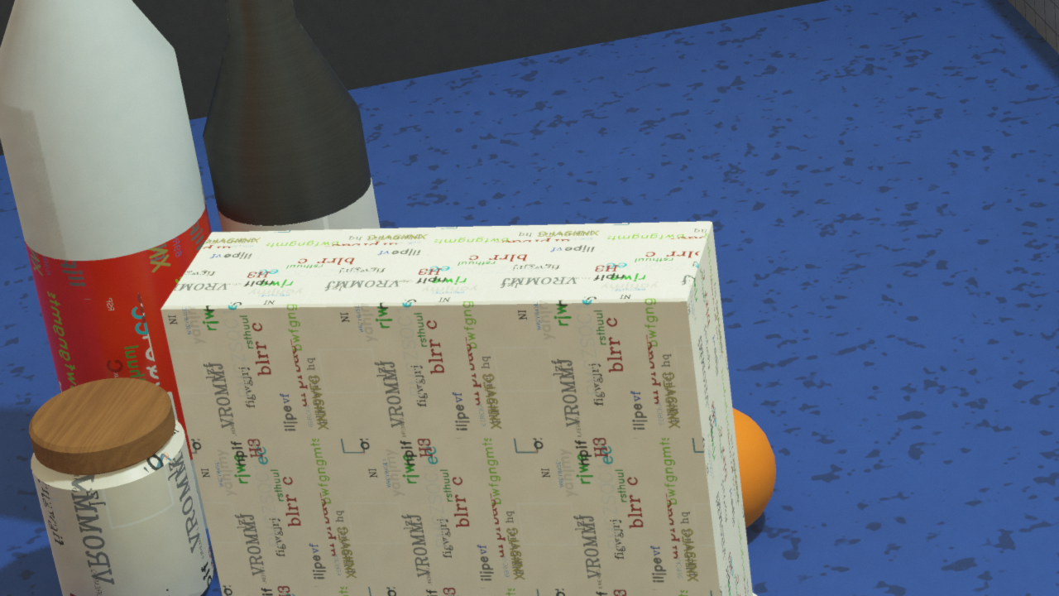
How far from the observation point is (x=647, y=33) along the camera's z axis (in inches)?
72.62

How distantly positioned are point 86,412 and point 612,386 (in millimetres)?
440

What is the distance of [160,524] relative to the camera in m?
1.263

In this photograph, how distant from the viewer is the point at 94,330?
1.302 meters

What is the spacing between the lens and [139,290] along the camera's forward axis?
4.239 feet

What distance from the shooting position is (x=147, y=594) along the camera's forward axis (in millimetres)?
1273

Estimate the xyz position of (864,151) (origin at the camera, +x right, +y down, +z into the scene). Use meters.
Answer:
(0.200, -0.087, 1.641)

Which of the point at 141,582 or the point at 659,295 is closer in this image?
the point at 659,295

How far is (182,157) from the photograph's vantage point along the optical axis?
1.289 m

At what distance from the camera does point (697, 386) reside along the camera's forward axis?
2.918ft

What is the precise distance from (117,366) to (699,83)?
57.2 centimetres

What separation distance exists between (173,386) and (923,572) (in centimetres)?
36.6

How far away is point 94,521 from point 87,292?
11.2 cm

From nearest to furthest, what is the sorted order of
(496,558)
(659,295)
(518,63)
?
(659,295) < (496,558) < (518,63)

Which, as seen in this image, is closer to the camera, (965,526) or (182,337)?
(182,337)

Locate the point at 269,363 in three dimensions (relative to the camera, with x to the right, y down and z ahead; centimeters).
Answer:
(-8.7, 2.2, 91.7)

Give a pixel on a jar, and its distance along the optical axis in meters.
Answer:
(119, 492), 1.246 meters

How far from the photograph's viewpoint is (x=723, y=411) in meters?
0.936
